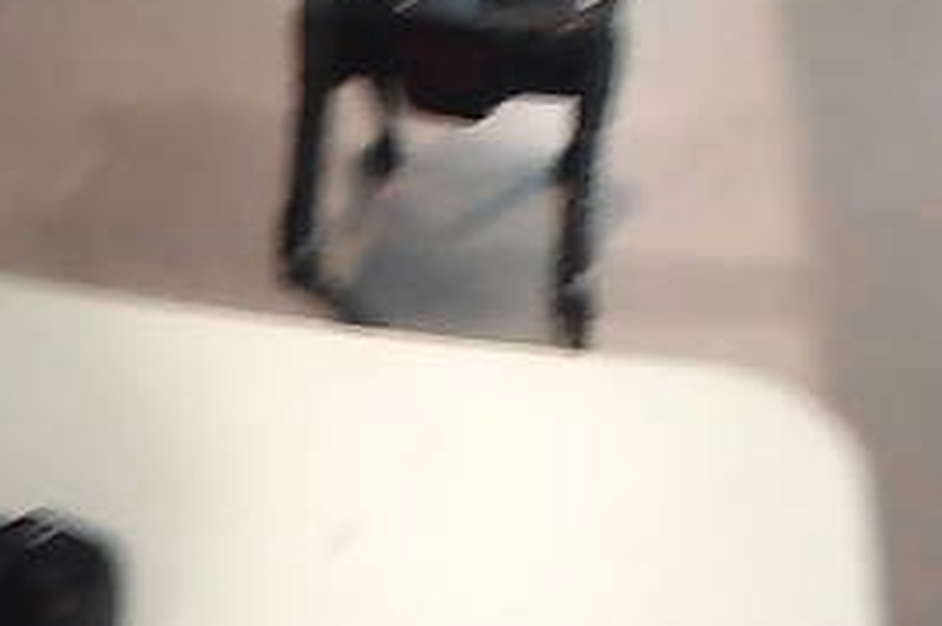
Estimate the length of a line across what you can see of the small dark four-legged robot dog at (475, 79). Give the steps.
Actual size ≈ 30.8 cm
Edge pixels: (299, 55), (608, 98)
Apparent size = sqrt((608 - 299)^2 + (98 - 55)^2) = 312 px
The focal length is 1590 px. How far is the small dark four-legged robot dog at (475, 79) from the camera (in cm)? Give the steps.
Depth = focal length * actual size / apparent size = 1590 * 30.8 / 312 = 157.0 cm
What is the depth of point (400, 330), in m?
1.864
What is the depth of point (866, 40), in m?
2.714
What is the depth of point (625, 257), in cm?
204.0
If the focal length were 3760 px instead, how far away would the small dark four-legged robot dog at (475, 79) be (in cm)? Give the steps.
Depth = focal length * actual size / apparent size = 3760 * 30.8 / 312 = 371.2 cm
